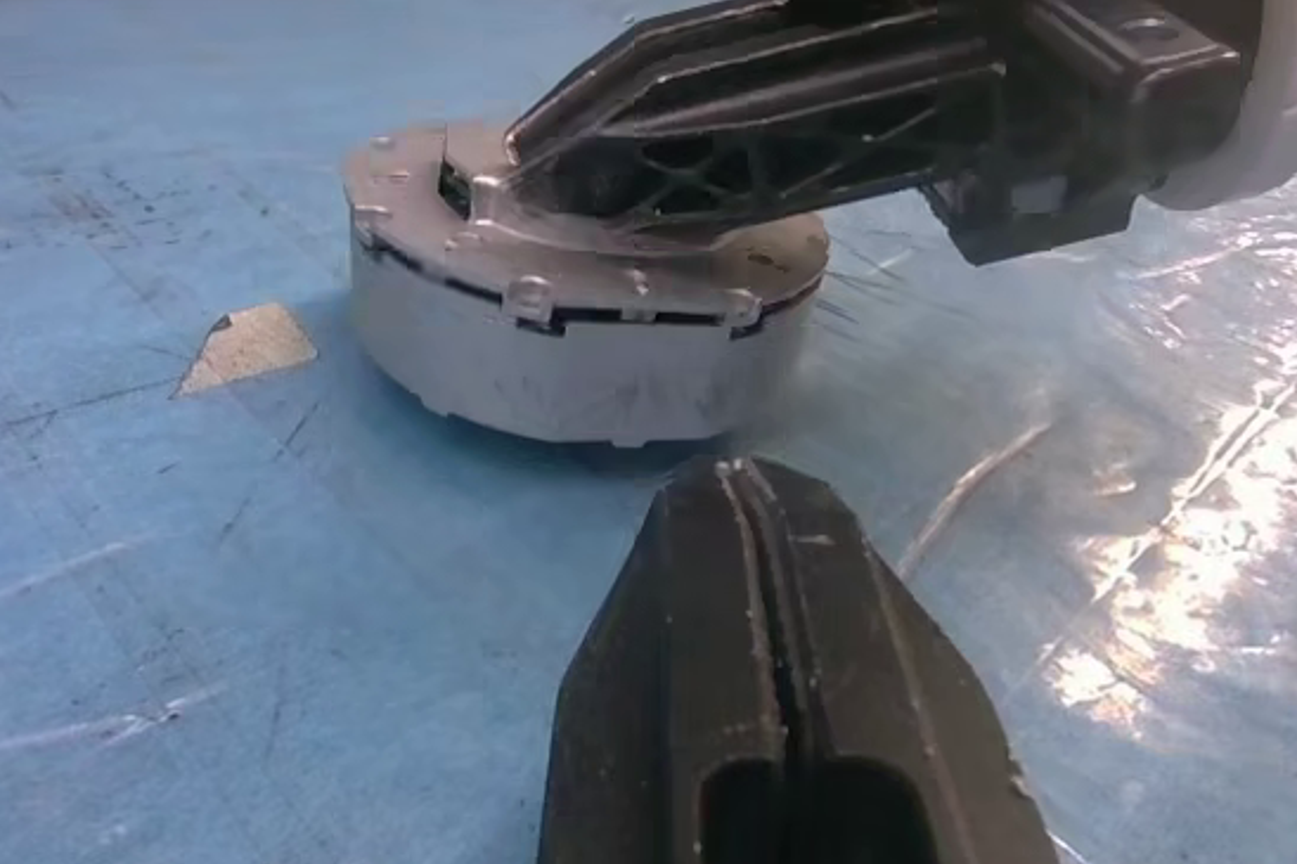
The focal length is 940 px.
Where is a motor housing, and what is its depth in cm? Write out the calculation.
Location: (566, 358)
Opposite edges: (350, 234), (794, 362)
Size in the image = √((794 - 350)² + (362 - 234)²) = 462 px
Physical size ≈ 7.9 cm
Depth = focal length × physical size / size in the image = 940 × 7.9 / 462 = 16.1 cm
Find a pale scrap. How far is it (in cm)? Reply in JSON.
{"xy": [247, 349], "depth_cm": 18.8}
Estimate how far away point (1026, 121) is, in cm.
13.2
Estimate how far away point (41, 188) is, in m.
0.230
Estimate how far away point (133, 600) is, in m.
0.132
